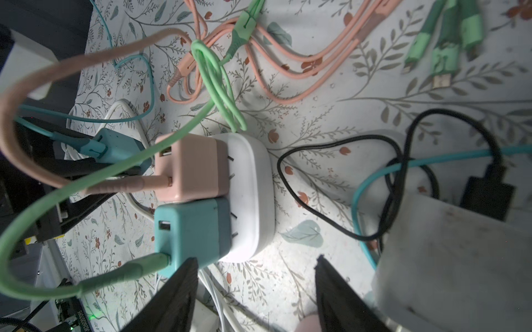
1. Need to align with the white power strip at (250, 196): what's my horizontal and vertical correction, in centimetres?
left 0.3 / up 0.4
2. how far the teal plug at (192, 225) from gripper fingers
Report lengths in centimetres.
4.5
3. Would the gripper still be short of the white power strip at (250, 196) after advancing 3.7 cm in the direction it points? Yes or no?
Yes
